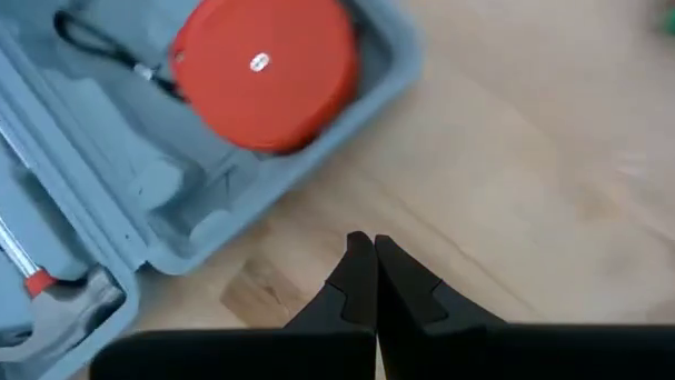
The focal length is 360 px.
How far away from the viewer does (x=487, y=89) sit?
0.13 meters

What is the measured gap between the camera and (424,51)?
0.13 m

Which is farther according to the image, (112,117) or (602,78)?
(112,117)

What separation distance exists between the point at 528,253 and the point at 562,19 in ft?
0.27

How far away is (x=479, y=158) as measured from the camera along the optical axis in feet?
0.42

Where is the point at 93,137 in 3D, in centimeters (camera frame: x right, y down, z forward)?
(-9.9, -2.1, 14.7)

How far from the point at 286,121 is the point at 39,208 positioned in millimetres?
109

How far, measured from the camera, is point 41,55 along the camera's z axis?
0.15 meters

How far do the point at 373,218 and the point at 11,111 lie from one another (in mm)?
148

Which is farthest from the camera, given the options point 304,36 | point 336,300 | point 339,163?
point 339,163

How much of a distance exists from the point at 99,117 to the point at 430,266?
0.14m

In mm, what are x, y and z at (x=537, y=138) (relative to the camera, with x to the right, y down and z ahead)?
(70, -18, 124)

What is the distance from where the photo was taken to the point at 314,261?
5.65 inches

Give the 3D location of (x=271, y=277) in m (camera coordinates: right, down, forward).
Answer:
(-0.027, 0.036, 0.148)

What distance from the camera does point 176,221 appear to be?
150mm

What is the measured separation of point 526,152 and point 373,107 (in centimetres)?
5.6

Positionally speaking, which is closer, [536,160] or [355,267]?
[355,267]

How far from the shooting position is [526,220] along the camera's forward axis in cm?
12.6

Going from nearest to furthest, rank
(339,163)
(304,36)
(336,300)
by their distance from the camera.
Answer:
1. (336,300)
2. (304,36)
3. (339,163)

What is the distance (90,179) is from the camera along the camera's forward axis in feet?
0.46

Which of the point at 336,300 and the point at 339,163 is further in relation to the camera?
the point at 339,163

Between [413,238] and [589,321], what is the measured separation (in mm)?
67

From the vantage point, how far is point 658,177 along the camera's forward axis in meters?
0.12
